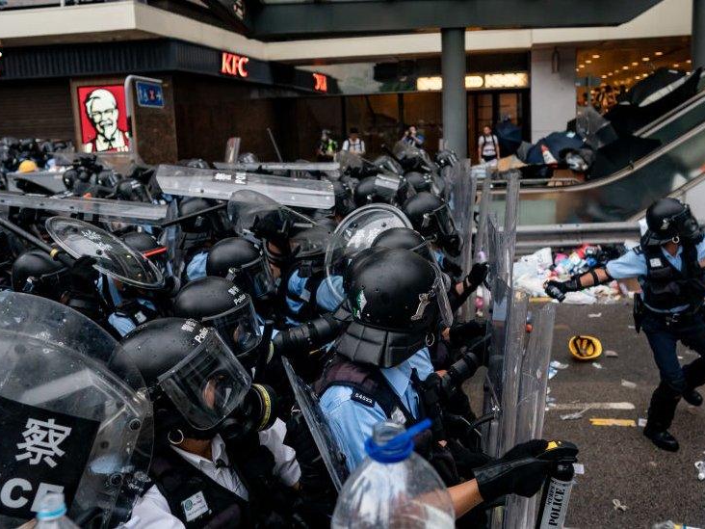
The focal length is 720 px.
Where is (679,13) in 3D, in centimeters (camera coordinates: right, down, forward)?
(926, -710, 1996)

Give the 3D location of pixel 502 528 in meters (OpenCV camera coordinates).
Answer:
(0.58, 1.03, 2.76)

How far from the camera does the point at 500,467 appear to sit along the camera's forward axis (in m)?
2.19

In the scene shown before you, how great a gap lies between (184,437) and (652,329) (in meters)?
3.84

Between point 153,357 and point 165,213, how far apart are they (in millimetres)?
2782

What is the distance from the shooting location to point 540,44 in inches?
846

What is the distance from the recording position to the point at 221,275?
4.22 meters

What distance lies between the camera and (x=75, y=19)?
52.8ft

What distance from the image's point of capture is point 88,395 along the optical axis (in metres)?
1.76

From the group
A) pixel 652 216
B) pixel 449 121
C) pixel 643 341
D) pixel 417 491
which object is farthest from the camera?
pixel 449 121

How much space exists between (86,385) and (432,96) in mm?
24079

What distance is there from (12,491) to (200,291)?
1646 mm

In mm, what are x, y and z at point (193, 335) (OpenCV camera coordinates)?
(-503, 225, 2287)

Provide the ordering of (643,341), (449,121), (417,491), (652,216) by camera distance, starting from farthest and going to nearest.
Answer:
(449,121)
(643,341)
(652,216)
(417,491)

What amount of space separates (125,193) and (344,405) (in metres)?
6.14

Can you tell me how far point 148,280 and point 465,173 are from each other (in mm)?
3769

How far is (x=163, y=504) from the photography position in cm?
208

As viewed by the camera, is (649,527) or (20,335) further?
(649,527)

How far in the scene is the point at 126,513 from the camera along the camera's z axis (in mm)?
1886

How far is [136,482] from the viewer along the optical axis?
6.23ft

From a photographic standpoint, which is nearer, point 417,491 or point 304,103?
point 417,491

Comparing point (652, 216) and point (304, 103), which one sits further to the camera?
point (304, 103)

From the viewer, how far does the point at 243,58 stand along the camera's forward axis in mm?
20953
